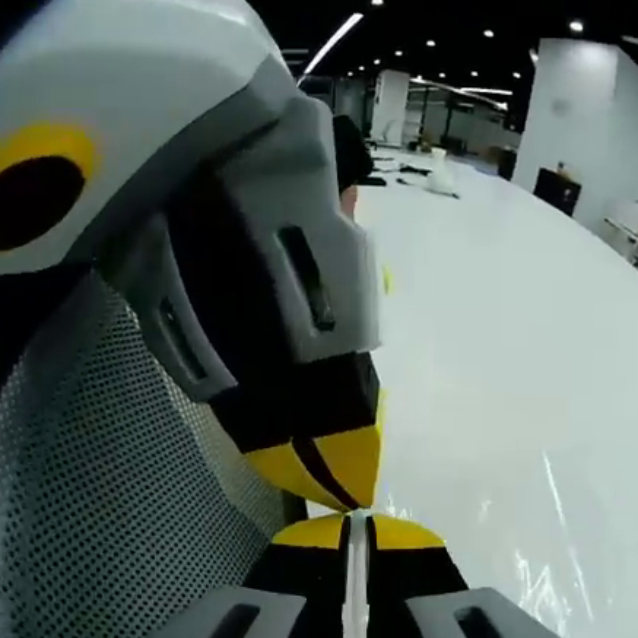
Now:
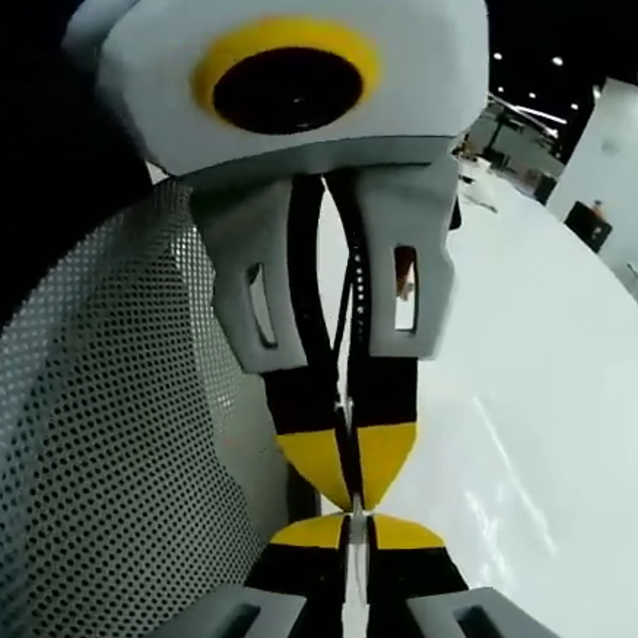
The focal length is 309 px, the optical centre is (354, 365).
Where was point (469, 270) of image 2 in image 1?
[437, 264]
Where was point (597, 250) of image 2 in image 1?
[571, 212]
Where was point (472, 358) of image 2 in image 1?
[451, 353]
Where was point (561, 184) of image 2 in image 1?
[521, 155]
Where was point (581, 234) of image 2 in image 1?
[552, 200]
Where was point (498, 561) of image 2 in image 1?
[511, 558]
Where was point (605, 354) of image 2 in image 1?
[595, 315]
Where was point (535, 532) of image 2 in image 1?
[547, 520]
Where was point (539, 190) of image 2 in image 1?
[502, 166]
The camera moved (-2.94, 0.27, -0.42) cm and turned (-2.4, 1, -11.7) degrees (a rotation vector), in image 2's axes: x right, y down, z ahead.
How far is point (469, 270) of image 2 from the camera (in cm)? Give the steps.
Match in image 1: (437, 264)
Lens distortion: too large to triangulate
Estimated depth ~ 43.8 cm
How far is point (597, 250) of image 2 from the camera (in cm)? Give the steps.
Match in image 1: (571, 212)
Lens distortion: too large to triangulate
Estimated depth ~ 182.2 cm
